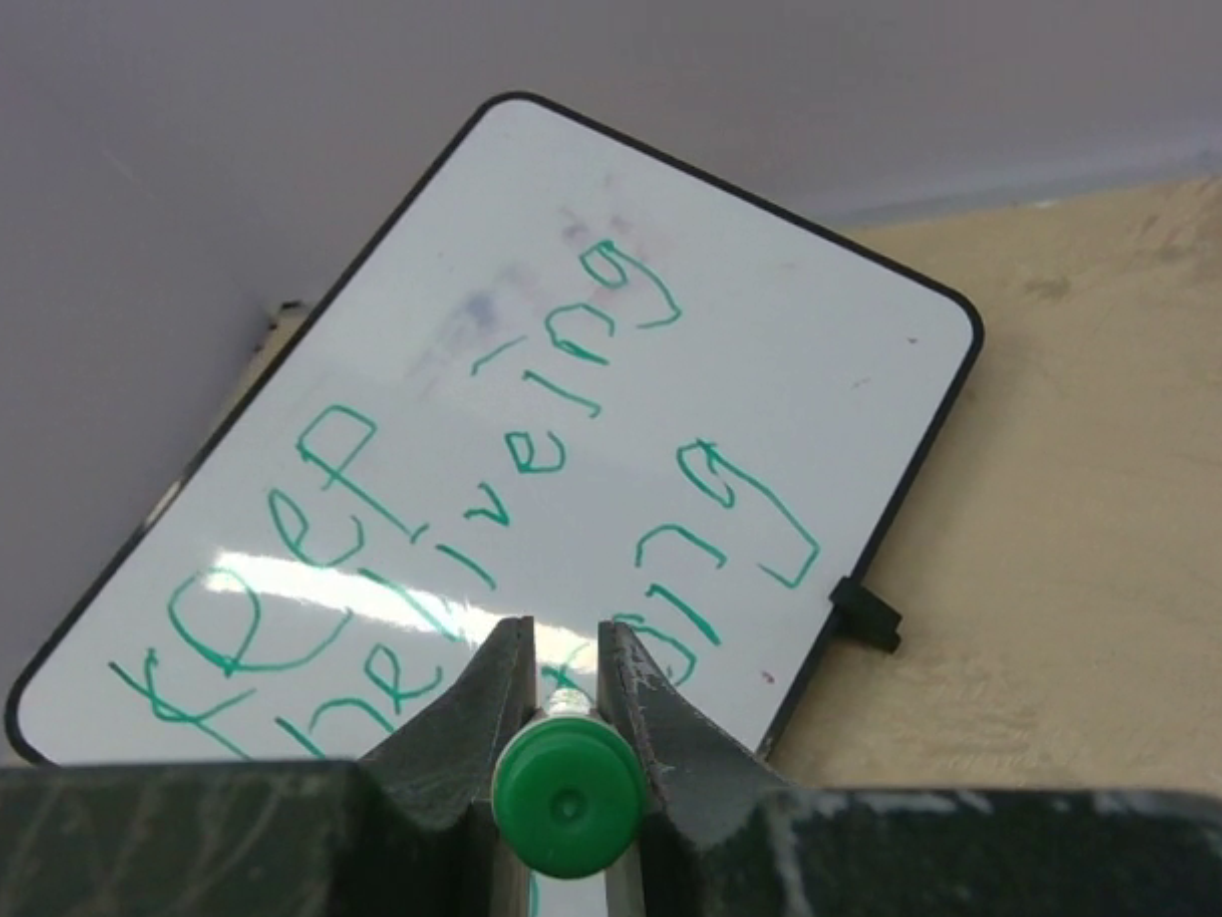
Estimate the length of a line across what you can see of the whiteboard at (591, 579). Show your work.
Real span ≈ 29.5 cm
Edges: (249, 395), (798, 690)
Apparent span = √((798 - 249)² + (690 - 395)²) = 623 px
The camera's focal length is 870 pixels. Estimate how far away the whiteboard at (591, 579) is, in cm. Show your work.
Depth = focal length · real span / apparent span = 870 · 29.5 / 623 = 41.2 cm
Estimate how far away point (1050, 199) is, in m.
0.498
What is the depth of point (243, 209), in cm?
80.8
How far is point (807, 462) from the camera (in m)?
0.408
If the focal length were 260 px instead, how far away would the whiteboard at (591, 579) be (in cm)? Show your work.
Depth = focal length · real span / apparent span = 260 · 29.5 / 623 = 12.3 cm
